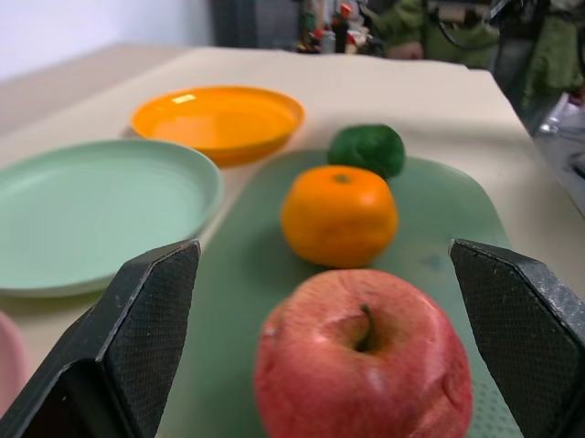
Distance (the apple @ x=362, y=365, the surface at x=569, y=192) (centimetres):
29.9
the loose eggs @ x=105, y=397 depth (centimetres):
not found
